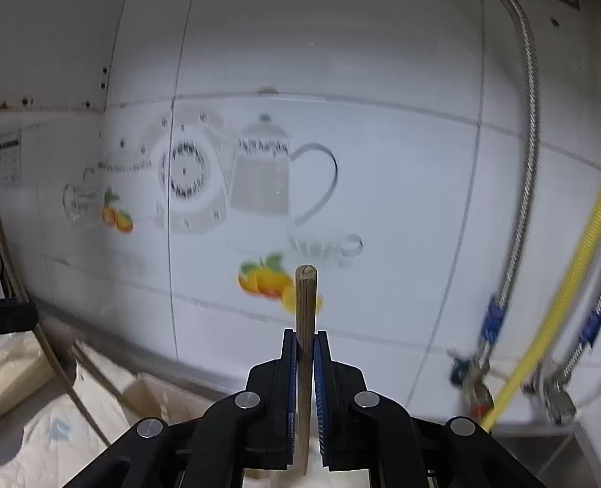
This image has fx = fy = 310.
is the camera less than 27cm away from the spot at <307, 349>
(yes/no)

yes

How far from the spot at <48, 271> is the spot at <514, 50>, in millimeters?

about 791mm

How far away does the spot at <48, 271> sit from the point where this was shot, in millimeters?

about 460mm

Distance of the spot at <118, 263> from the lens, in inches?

about 15.8in

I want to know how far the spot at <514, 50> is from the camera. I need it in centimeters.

about 22.0cm

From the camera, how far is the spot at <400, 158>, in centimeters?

about 28.3cm

